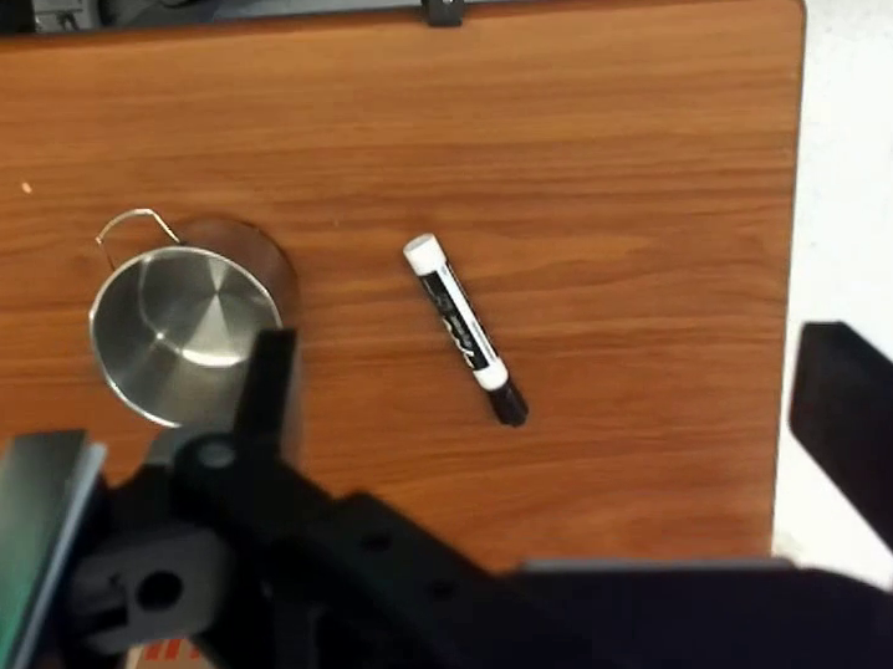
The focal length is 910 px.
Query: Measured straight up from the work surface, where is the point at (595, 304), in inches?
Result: 0.0 in
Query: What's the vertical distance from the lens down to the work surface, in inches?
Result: 18.9 in
